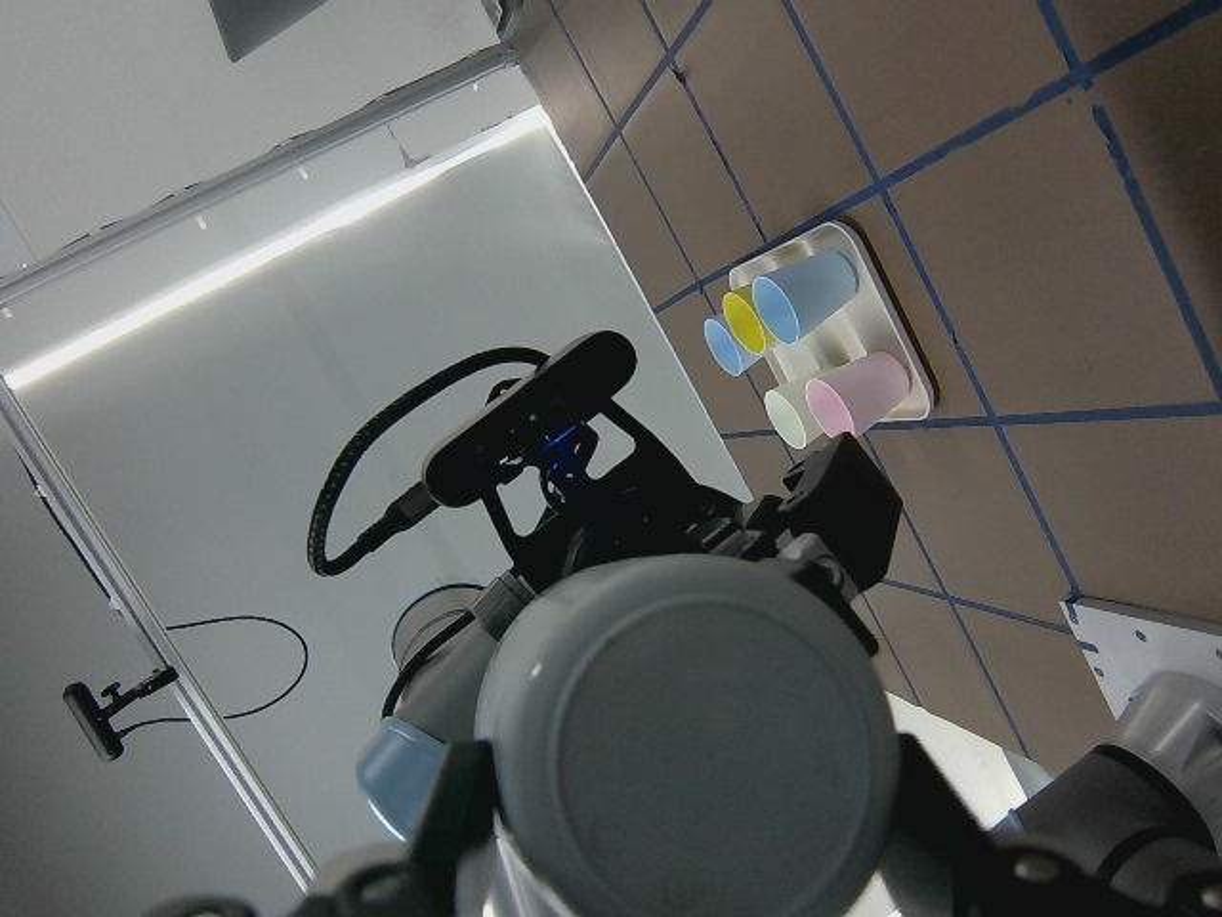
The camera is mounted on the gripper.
What depth would a depth sensor at the camera report for the cup at x=795, y=297 in centimetres? No need to be exact. Format: JSON
Answer:
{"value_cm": 86}
What's the cup at x=795, y=297's width in centimetres? No need to be exact. Format: JSON
Answer:
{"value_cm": 6}
I'd like the real length of the cup at x=795, y=297, please. Answer in centimetres. No need to be exact. Format: JSON
Answer:
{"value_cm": 10}
